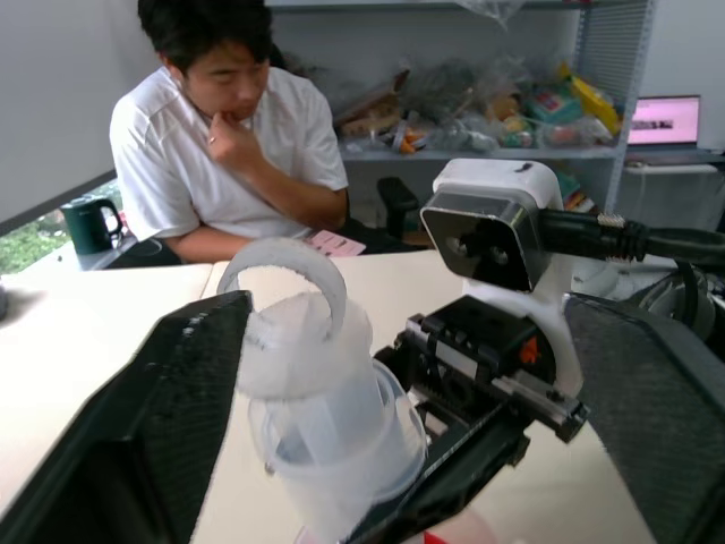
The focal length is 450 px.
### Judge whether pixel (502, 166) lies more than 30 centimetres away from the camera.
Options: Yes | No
No

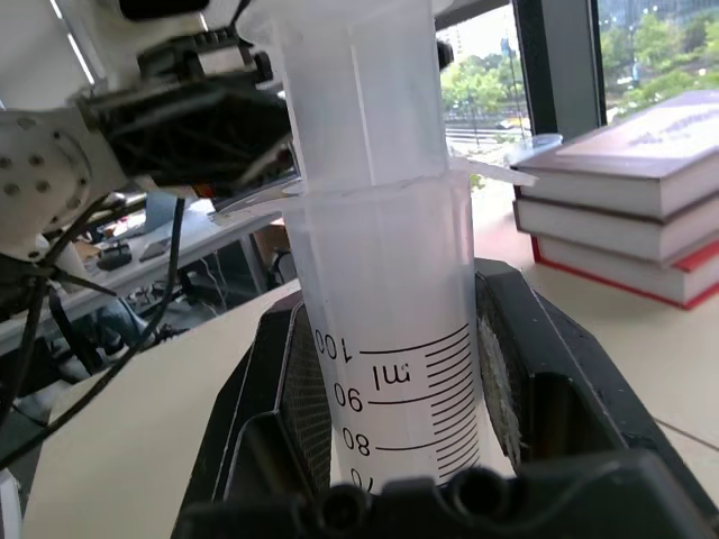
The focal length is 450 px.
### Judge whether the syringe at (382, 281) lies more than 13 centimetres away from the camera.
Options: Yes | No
No

